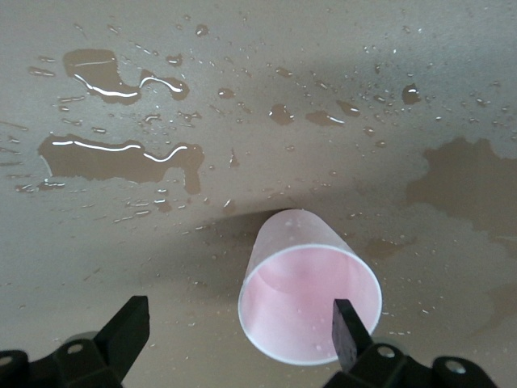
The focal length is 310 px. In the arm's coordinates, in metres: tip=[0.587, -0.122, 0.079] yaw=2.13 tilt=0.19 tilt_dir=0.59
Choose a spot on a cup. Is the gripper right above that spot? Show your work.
Cup: pixel (275, 313)
Where the gripper would land: (242, 306)
Gap right in the picture ≈ 0.020 m
Gap up in the picture ≈ -0.027 m
Picture right, in the arm's axes = (cos(yaw), sin(yaw)) = (cos(2.13), sin(2.13)) = (-0.531, 0.848)
Picture up, in the arm's axes = (-sin(yaw), cos(yaw)) = (-0.848, -0.531)
Move = gap right × picture right + gap up × picture up = 0.020 × (-0.531, 0.848) + (-0.027) × (-0.848, -0.531) = (0.012, 0.031) m
Goal = tip + move = (0.587, -0.122) + (0.012, 0.031) = (0.599, -0.091) m
Distance to move = √(0.012² + 0.031²) = 0.033 m
Lined up (within 0.02 m)? 0.033 ≥ 0.02, so no
